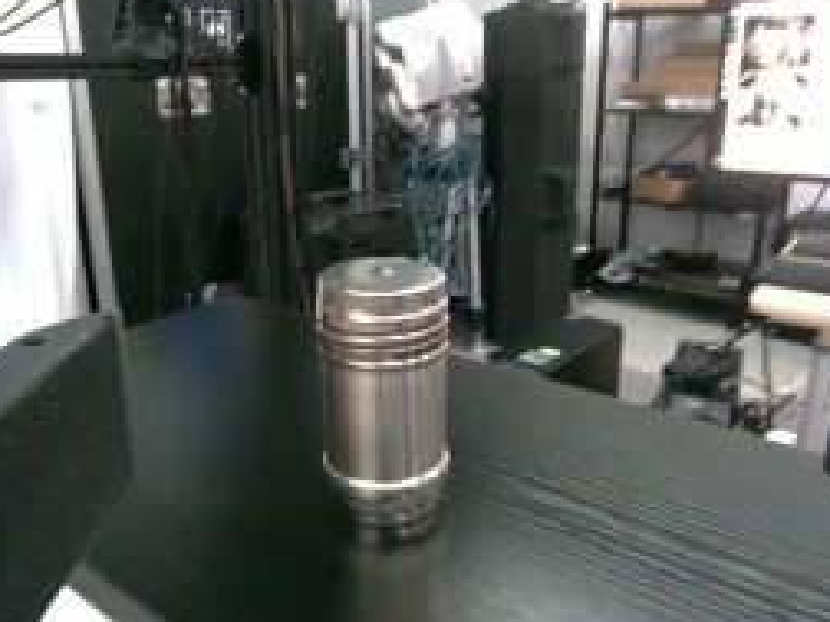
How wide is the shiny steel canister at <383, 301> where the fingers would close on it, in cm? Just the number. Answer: 3.7
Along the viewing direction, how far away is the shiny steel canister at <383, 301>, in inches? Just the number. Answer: 8.1
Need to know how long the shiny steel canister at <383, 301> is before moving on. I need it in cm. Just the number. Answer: 8.4
